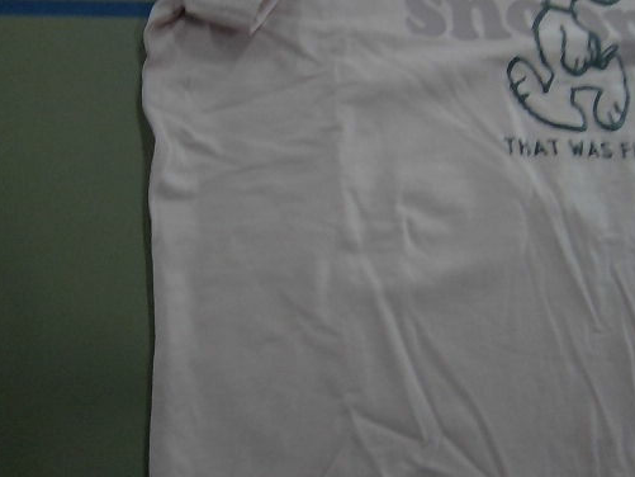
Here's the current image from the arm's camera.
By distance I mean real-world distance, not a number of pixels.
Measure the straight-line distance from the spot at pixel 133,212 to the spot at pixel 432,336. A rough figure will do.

roughly 16 cm

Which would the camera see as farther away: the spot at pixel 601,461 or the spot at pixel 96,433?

the spot at pixel 601,461

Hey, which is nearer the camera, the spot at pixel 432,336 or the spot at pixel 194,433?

the spot at pixel 194,433

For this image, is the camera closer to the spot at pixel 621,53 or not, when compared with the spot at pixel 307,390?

nope

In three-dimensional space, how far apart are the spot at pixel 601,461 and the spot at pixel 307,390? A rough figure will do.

roughly 16 cm

